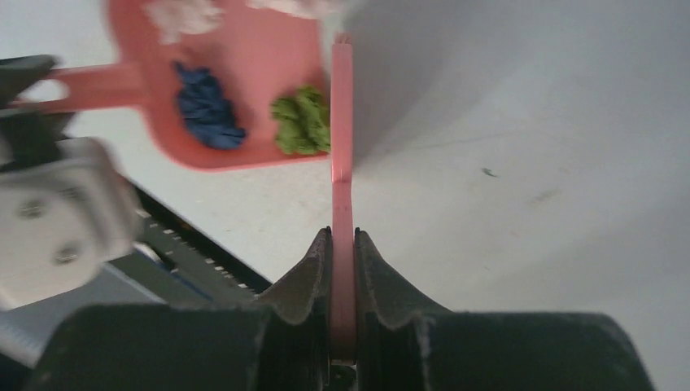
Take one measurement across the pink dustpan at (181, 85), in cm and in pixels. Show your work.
Physical size: about 16.4 cm
Opposite edges: (66, 85), (323, 85)
Size in the image = 323 - 66 = 257 px
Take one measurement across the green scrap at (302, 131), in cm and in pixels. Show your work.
Physical size: about 4.7 cm
Opposite edges: (297, 91), (305, 154)
Size in the image = sqrt((305 - 297)^2 + (154 - 91)^2) = 64 px
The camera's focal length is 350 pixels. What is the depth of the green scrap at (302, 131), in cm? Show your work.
Distance = focal length * physical size / size in the image = 350 * 4.7 / 64 = 25.7 cm
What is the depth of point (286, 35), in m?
0.243
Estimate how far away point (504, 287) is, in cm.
32.6
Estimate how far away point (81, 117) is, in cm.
32.3
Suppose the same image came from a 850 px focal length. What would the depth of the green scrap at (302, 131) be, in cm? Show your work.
Distance = focal length * physical size / size in the image = 850 * 4.7 / 64 = 62.4 cm
